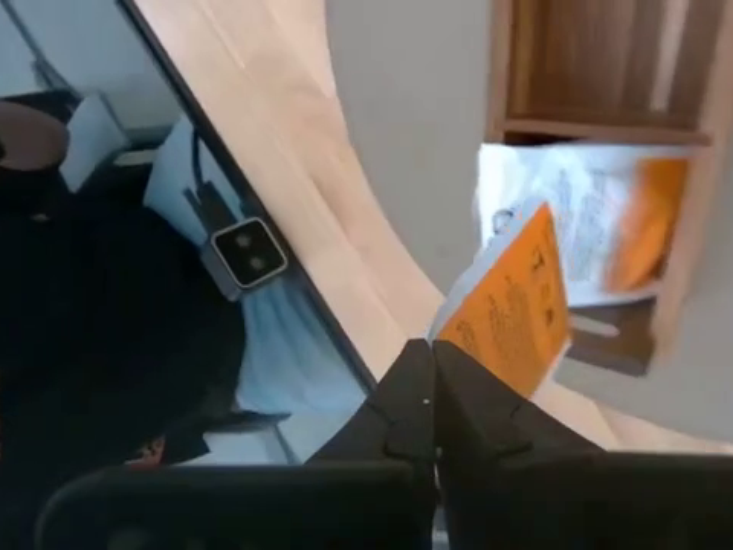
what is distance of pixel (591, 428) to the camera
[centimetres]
27.1 cm.
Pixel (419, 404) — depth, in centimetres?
7.4 cm.
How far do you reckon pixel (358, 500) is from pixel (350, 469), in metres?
0.002 m.
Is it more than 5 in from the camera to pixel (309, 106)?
Yes.
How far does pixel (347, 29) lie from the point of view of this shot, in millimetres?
263 mm.
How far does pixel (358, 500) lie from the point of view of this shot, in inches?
1.4 in.
